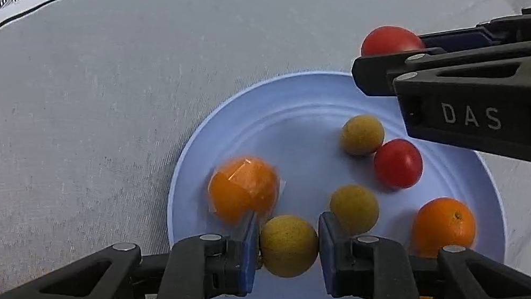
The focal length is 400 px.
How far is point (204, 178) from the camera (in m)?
0.226
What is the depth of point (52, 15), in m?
0.302
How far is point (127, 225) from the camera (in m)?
0.215
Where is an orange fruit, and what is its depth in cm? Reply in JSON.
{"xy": [444, 221], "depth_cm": 21.0}
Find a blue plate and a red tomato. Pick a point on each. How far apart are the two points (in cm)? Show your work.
Blue plate: pixel (288, 121), depth ~ 26.6 cm
Red tomato: pixel (397, 162), depth ~ 24.0 cm
Offset across the image ~ 7.3 cm
Depth offset = 26.6 - 24.0 = 2.6 cm
Distance = sqrt(offset across the image**2 + depth offset**2) = sqrt(7.3**2 + 2.6**2) = 7.7 cm
